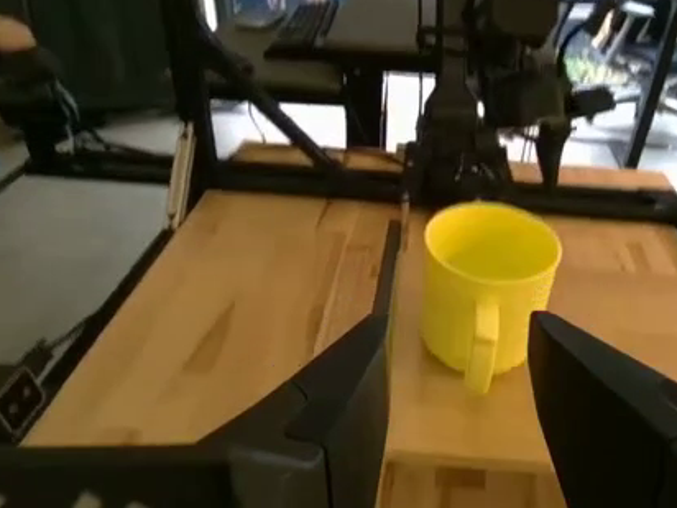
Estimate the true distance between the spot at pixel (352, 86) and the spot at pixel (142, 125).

222.7 cm

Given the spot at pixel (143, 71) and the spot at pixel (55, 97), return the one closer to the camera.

the spot at pixel (55, 97)

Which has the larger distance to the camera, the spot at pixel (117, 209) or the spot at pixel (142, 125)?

the spot at pixel (142, 125)

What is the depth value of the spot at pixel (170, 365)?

56.9 cm

